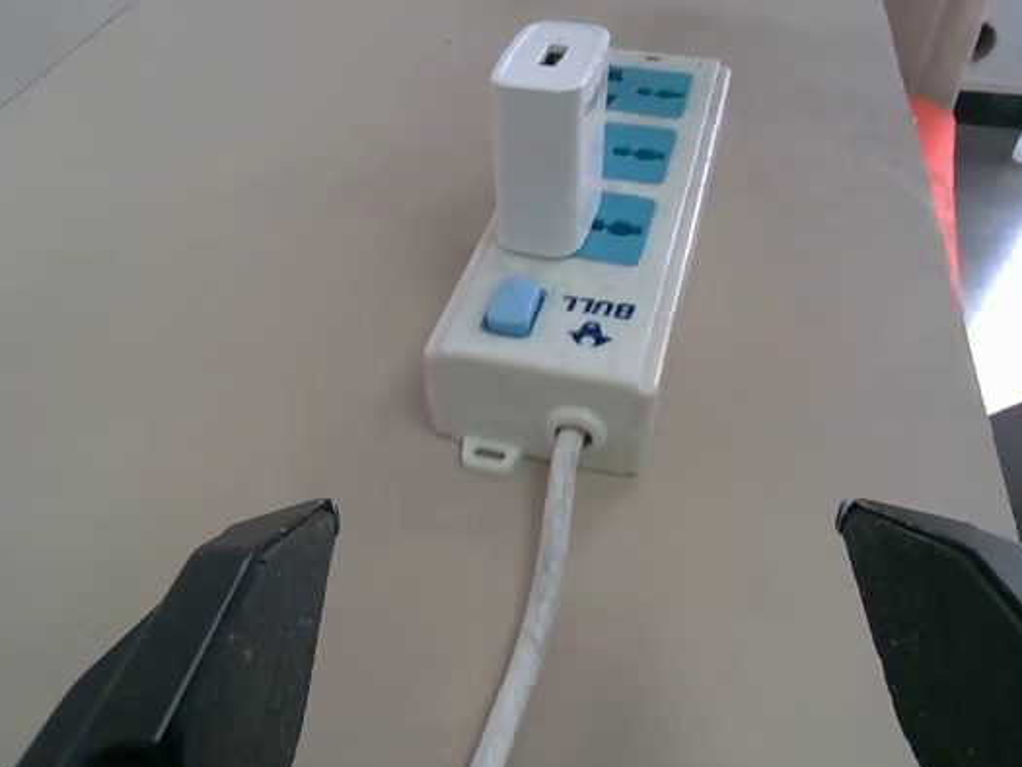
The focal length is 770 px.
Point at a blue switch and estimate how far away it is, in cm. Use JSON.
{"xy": [516, 302], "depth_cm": 18.6}
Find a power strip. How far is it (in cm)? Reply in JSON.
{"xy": [542, 345], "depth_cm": 18.2}
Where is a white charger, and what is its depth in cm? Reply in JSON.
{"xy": [549, 73], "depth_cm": 17.1}
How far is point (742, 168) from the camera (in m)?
0.288
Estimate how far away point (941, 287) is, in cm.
24.9
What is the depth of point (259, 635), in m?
0.074
